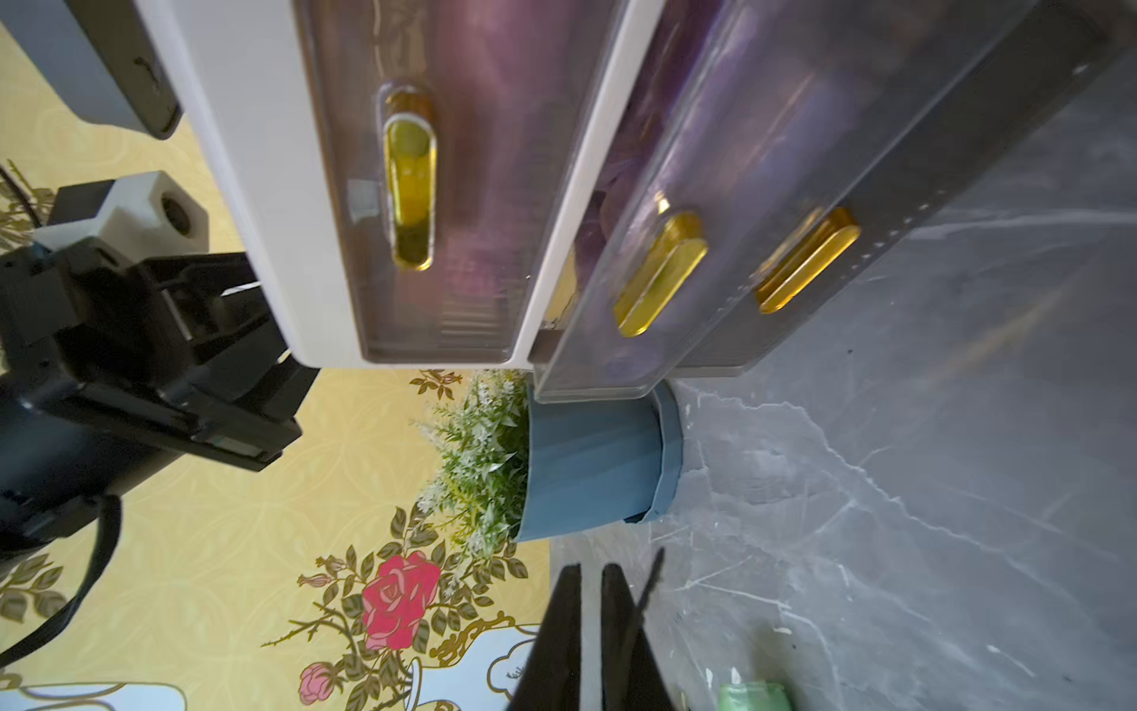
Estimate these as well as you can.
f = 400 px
- Camera-to-gold handle at (677,253) range in inches?
- 4.4 in or so.
- I'd like the real length of the gold handle at (677,253), please. Answer in inches.
- 1.8 in.
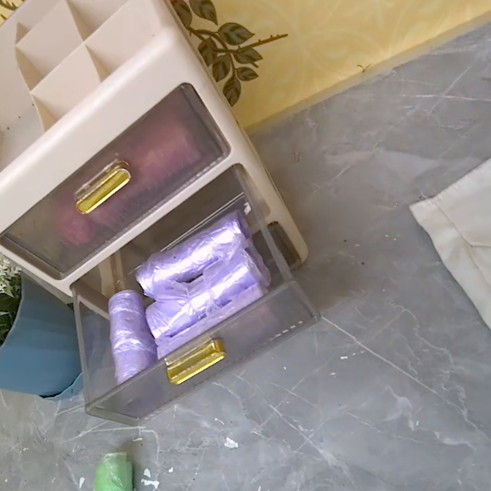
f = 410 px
- Camera-to-gold handle at (111,179) range in inches?
- 12.1 in or so.
- I'd like the real length of the drawer at (173,144), please. Answer in inches.
- 7.5 in.
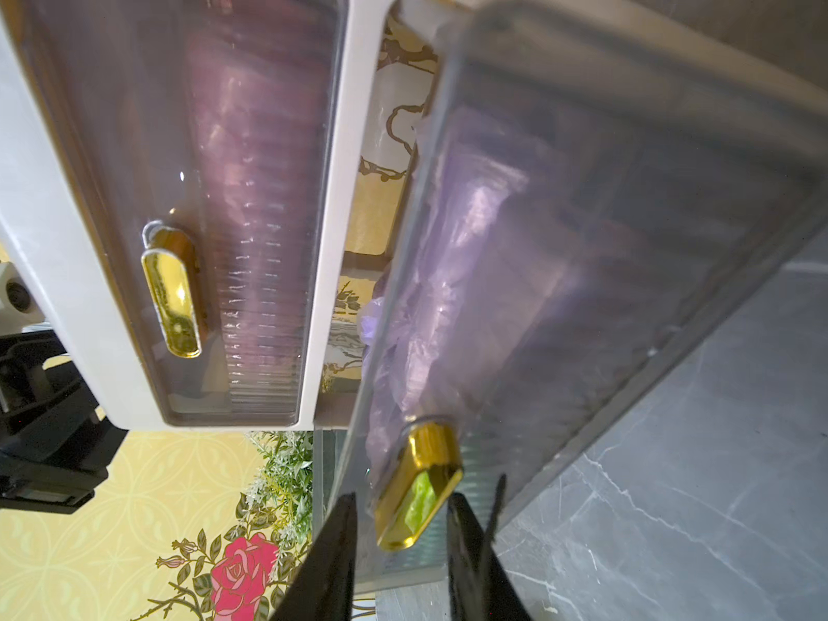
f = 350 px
- Camera-to-gold handle at (169,255) range in inches?
- 4.2 in or so.
